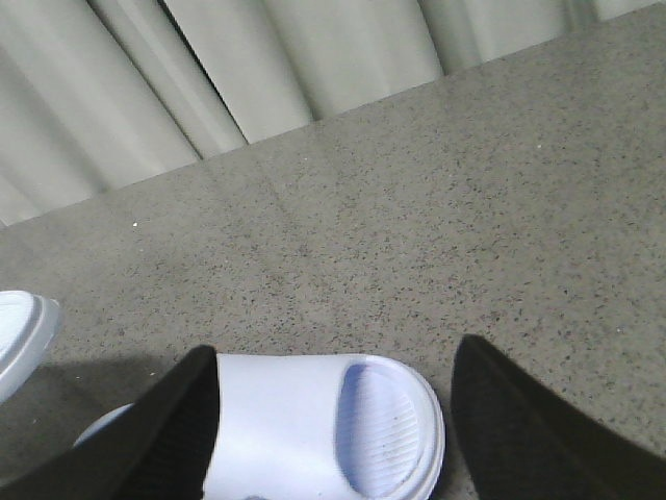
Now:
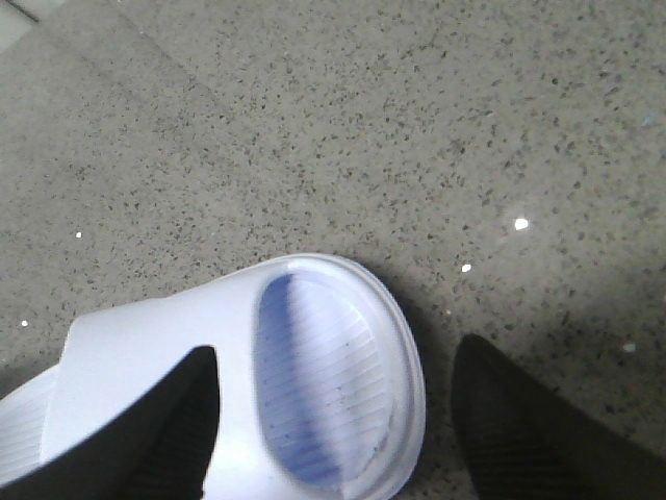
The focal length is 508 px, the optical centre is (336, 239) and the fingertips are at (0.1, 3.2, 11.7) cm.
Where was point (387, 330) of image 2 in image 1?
[427, 409]
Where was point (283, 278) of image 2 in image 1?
[359, 367]
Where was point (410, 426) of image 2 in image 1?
[430, 468]
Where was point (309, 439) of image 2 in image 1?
[357, 475]
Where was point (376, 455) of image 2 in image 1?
[402, 484]
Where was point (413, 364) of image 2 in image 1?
[439, 433]
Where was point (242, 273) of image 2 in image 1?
[334, 355]
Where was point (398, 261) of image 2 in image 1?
[439, 380]
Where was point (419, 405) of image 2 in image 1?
[439, 458]
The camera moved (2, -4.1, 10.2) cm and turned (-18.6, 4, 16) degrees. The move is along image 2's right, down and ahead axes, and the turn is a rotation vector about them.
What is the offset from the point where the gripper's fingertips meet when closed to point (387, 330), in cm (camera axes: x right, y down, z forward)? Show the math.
Same point in image 1: (427, 409)
Lens distortion: small
With the camera's turn undone = (427, 409) rotated by (18.6, -4, -16) degrees = (406, 215)
Parallax in y = 215 - 330 = -115 px
Pixels from centre = 215 - 239 = -24 px
Depth = (focal length · move down - pixels from centre · move ahead) / parallax = (508 · (-4.1) - (-24) · 10.2) / (-115) = (-2082.8 - (-244.8)) / (-115) = -1838 / (-115) = 16.0 cm
Right of the camera = (x - centre x) · depth / focal length = (387 - 336) · 16.0 / 508 = 1.6 cm
Down from the camera = (y - centre y) · depth / focal length = (330 - 239) · 16.0 / 508 = 2.9 cm
From the fingertips = (right, down, depth) - fingertips = (1.6, 2.9, 16.0) - (0.1, 3.2, 11.7) = (1.5, -0.3, 4.3) cm
Is that point where the fingertips would close? no
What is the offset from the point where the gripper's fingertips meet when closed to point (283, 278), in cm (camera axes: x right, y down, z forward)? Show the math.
Same point in image 1: (359, 367)
Lens distortion: small
With the camera's turn undone = (359, 367) rotated by (18.6, -4, -16) degrees = (334, 195)
Parallax in y = 195 - 278 = -83 px
Pixels from centre = 195 - 239 = -44 px
Depth = (focal length · move down - pixels from centre · move ahead) / parallax = (508 · (-4.1) - (-44) · 10.2) / (-83) = (-2082.8 - (-448.8)) / (-83) = -1634 / (-83) = 19.7 cm
Right of the camera = (x - centre x) · depth / focal length = (283 - 336) · 19.7 / 508 = -2.1 cm
Down from the camera = (y - centre y) · depth / focal length = (278 - 239) · 19.7 / 508 = 1.5 cm
From the fingertips = (right, down, depth) - fingertips = (-2.1, 1.5, 19.7) - (0.1, 3.2, 11.7) = (-2.2, -1.7, 8.0) cm
Is that point where the fingertips would close? no
